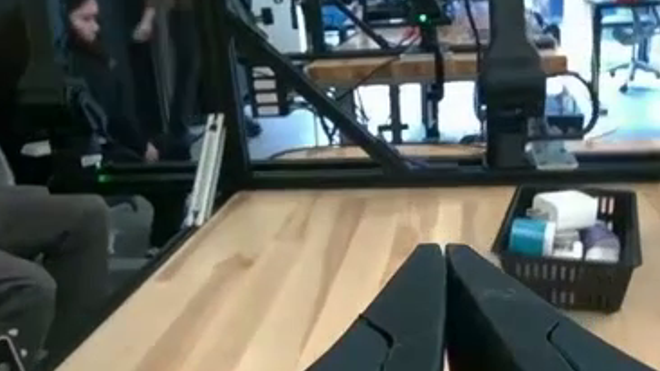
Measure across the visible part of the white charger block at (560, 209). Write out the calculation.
Real size ≈ 5.9 cm
Edges: (531, 209), (597, 209)
Size in the image = 597 - 531 = 66 px
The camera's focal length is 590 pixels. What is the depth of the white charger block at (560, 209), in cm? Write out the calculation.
Depth = focal length * real size / size in the image = 590 * 5.9 / 66 = 52.7 cm
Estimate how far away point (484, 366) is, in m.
0.075
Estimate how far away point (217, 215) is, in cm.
71.8
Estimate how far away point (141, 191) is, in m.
0.823
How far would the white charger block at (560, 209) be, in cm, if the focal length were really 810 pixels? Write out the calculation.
Depth = focal length * real size / size in the image = 810 * 5.9 / 66 = 72.4 cm
